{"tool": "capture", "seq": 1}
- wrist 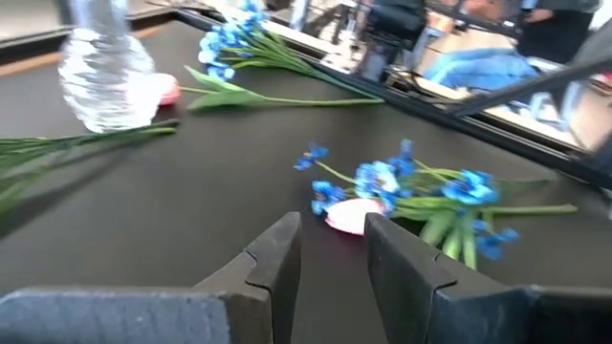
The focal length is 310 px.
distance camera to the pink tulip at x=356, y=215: 26 centimetres
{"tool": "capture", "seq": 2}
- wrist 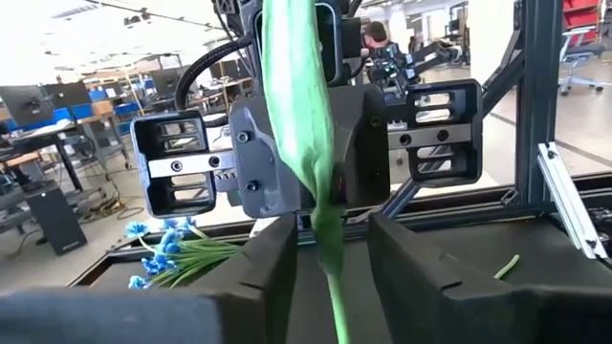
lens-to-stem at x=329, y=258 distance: 10 centimetres
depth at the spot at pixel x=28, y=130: 361 centimetres
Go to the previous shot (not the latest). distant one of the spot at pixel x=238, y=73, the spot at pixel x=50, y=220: the spot at pixel x=238, y=73
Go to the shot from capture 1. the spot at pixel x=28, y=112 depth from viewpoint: 29 centimetres
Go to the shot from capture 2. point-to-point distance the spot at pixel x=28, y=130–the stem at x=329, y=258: 485 centimetres
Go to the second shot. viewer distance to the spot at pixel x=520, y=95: 41 centimetres
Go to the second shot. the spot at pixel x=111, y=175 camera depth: 487 centimetres
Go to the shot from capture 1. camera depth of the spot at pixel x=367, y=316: 22 centimetres
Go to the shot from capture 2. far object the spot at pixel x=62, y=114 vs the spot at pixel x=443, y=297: the spot at pixel x=62, y=114
